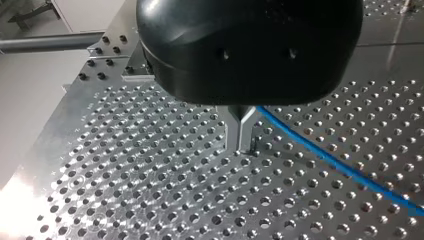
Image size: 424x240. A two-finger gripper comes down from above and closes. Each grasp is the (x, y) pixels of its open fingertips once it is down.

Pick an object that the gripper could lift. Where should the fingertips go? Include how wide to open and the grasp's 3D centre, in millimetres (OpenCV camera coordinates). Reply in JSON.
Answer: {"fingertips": [[295, 154], [313, 135]], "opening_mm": 29, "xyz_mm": [86, 15, 293]}

